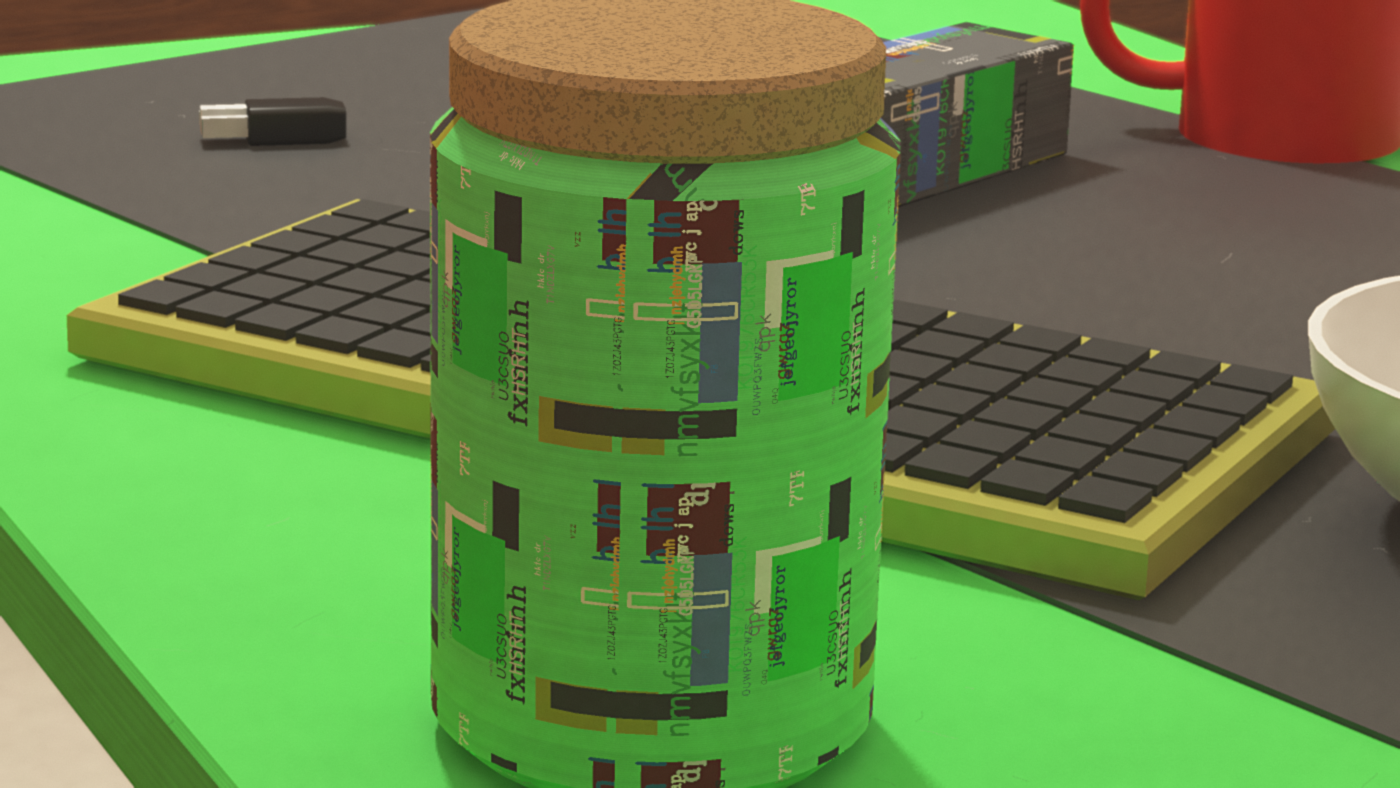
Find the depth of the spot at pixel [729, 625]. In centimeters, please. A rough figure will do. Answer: 58
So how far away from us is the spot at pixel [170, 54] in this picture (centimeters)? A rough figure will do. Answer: 116
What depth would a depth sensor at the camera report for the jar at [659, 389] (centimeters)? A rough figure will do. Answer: 56
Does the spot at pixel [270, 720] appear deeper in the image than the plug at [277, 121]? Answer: No.
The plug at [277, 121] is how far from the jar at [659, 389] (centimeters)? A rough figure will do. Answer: 50
